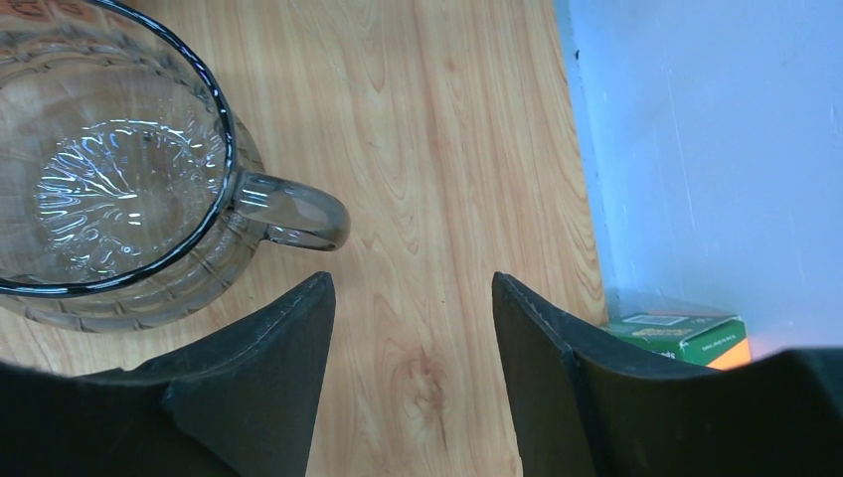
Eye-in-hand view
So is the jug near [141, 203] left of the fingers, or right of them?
left

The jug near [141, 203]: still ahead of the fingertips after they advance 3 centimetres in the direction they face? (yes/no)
yes

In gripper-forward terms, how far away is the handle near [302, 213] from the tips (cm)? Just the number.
1.0

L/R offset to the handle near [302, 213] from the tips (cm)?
left: 3.0

